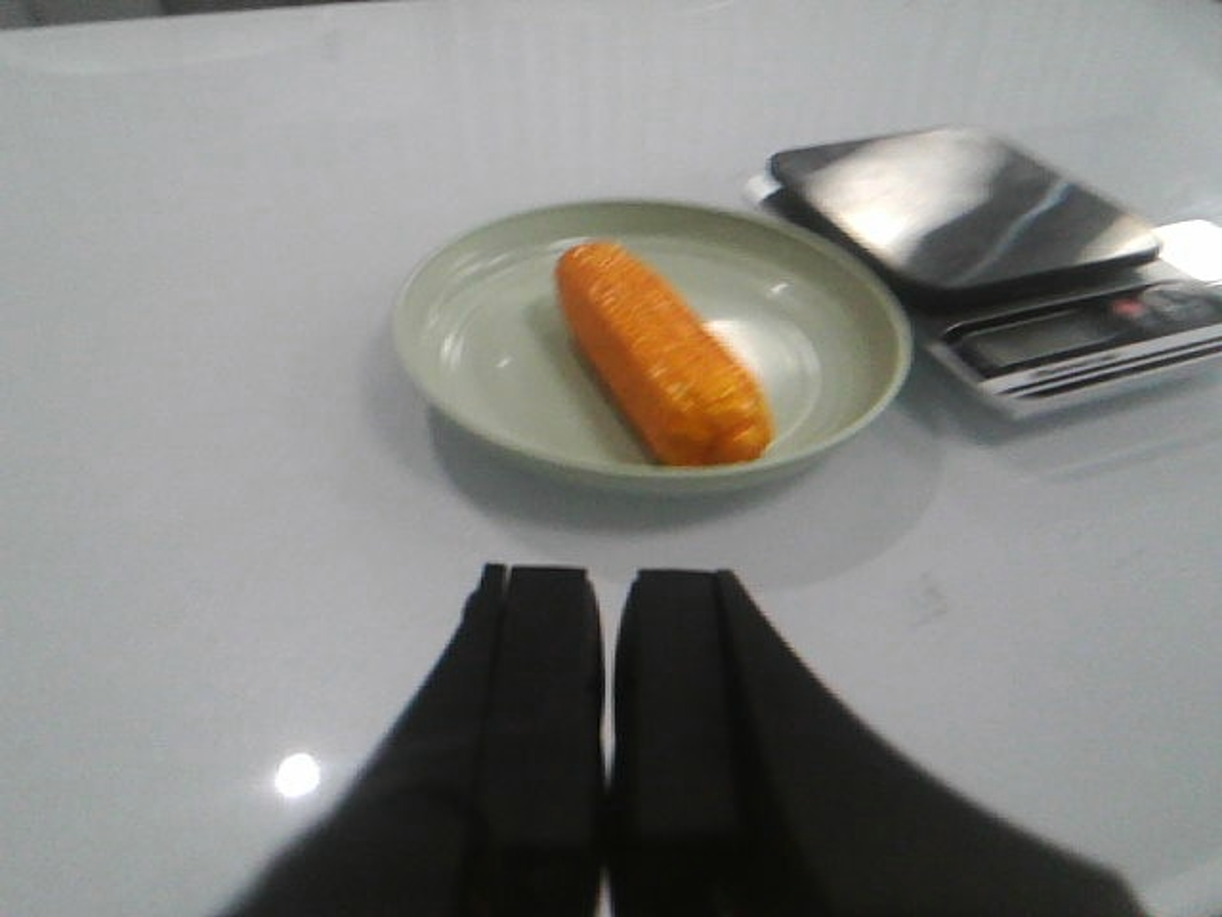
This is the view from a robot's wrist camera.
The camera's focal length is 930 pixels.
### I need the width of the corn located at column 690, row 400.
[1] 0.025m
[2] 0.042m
[2]

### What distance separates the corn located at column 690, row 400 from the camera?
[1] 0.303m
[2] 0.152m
[1]

